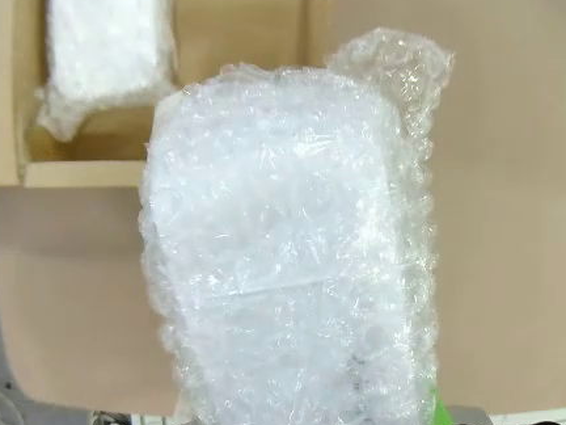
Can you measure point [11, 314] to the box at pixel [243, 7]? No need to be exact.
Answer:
33 cm
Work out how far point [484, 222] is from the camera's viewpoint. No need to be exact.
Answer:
38 cm
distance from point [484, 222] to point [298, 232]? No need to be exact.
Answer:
33 cm
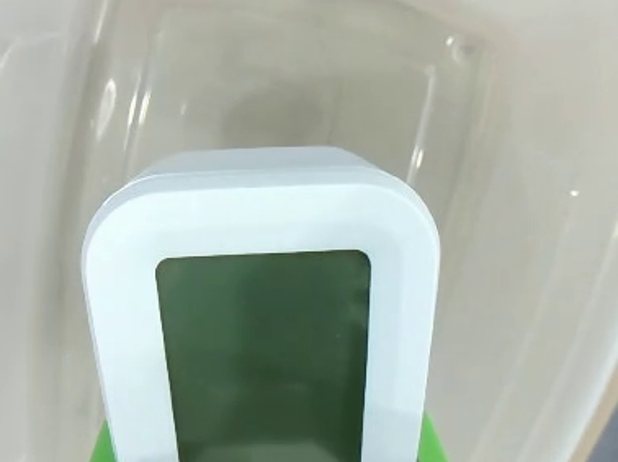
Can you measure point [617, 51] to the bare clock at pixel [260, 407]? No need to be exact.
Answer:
15 cm
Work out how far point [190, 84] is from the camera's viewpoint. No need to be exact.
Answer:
23 cm
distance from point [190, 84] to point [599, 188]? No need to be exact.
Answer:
16 cm
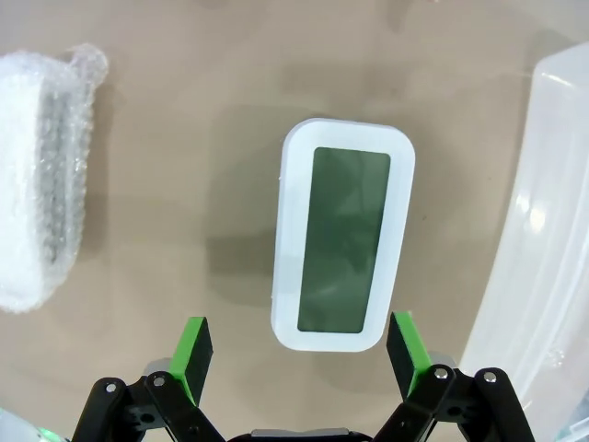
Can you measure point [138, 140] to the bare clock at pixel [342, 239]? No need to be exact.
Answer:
15 cm
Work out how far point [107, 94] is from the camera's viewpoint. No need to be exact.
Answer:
19 cm
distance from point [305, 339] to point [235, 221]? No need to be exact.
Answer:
9 cm
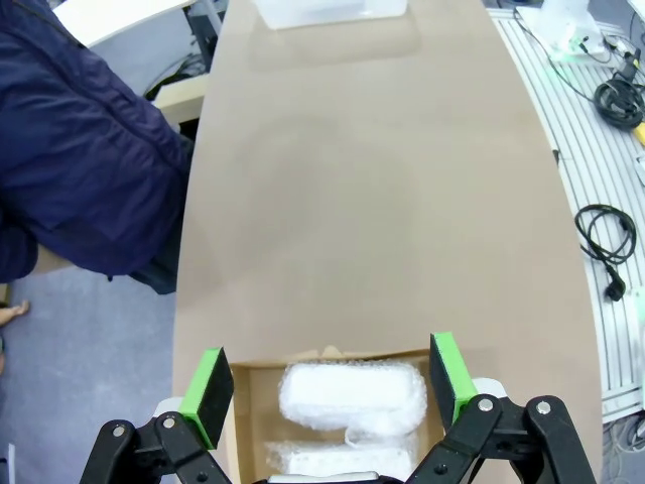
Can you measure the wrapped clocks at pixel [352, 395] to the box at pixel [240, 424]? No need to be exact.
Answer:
14 cm
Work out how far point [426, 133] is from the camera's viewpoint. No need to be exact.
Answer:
54 cm
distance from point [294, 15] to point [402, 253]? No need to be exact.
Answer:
52 cm
